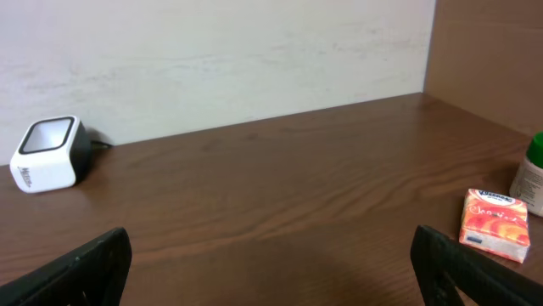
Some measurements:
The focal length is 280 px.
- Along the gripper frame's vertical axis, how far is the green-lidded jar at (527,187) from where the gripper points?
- Down: 9.5 cm
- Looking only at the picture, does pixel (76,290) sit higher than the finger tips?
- Nope
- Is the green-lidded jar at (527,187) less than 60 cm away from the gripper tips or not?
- Yep
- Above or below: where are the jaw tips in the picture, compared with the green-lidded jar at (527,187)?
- Below
